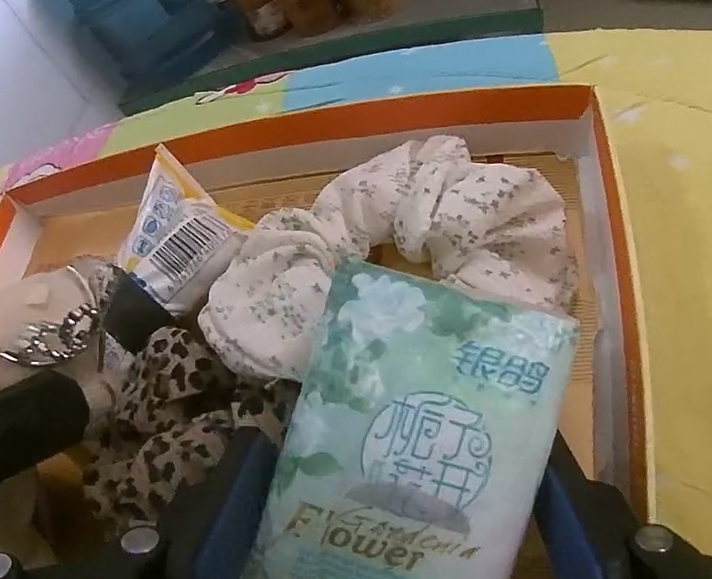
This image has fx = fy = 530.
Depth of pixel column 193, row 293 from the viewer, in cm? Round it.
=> ~17cm.
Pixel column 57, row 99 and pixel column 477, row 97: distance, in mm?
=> ~904mm.
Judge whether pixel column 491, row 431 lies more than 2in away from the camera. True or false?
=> True.
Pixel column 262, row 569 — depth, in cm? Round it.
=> ~10cm.
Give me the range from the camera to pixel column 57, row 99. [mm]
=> ~797mm.
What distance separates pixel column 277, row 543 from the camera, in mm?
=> ~96mm.
